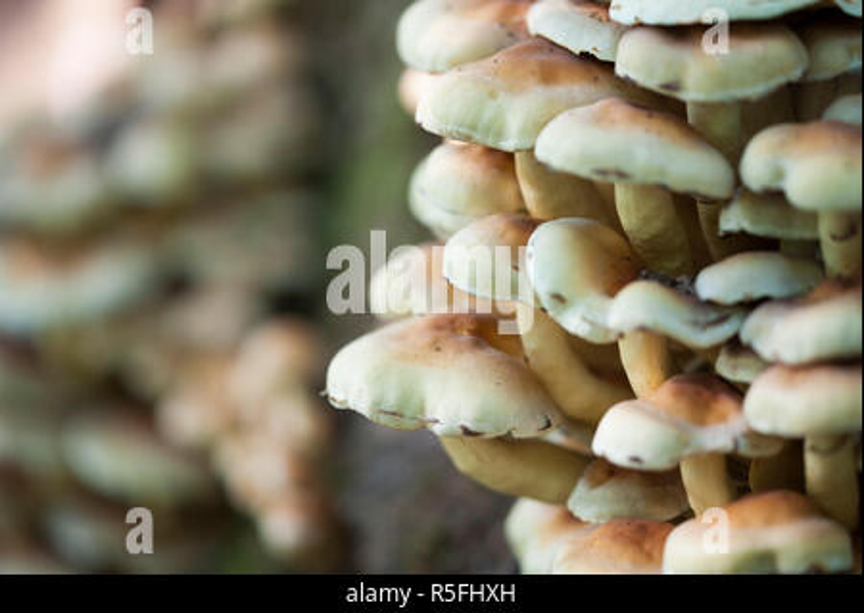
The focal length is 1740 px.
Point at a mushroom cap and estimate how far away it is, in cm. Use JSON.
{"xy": [517, 95], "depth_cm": 34.0}
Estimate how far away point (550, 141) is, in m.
0.32
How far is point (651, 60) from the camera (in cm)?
31.8
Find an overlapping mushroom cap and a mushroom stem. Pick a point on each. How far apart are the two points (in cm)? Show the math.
Overlapping mushroom cap: at (442, 379), depth ≈ 35.1 cm
Mushroom stem: at (517, 465), depth ≈ 38.0 cm
Gap in the image plane ≈ 2.6 cm
Depth gap = 38.0 - 35.1 = 2.9 cm
Total distance = √(gap in the image plane² + depth gap²) = √(2.6² + 2.9²) = 3.9 cm
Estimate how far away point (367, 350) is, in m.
0.36
